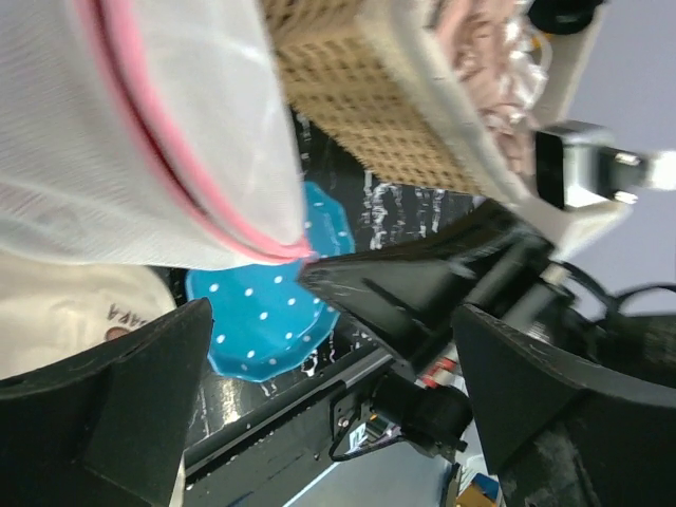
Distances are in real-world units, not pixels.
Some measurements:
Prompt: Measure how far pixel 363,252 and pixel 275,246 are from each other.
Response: 5.8 centimetres.

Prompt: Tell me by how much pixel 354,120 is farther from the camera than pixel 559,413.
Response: 28.3 centimetres.

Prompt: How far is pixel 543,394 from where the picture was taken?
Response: 8.1 centimetres.

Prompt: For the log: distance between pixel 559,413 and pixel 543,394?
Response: 0.7 centimetres.

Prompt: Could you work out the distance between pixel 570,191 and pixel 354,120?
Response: 19.9 centimetres.

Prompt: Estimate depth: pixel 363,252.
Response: 23.4 centimetres.

